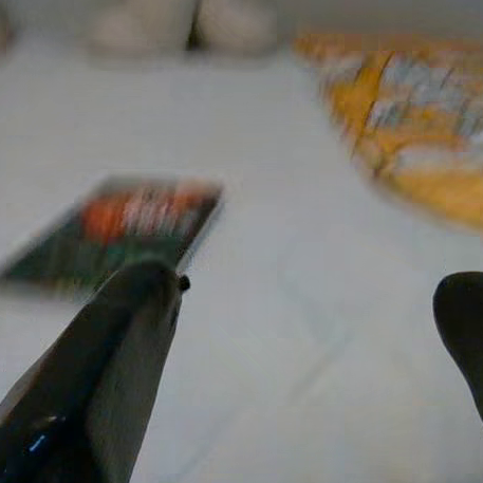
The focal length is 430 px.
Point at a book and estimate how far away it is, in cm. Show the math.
Pixel: (130, 221)
Edges: (3, 265), (219, 202)
Size in pixels = √((219 − 3)² + (265 − 202)²) = 225 px
True size ≈ 20.6 cm
Distance = focal length × true size / size in pixels = 430 × 20.6 / 225 = 39.4 cm
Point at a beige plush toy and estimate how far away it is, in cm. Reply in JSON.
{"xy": [132, 16], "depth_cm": 97.7}
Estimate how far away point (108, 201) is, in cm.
45.1
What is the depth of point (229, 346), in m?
0.306
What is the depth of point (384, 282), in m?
0.367
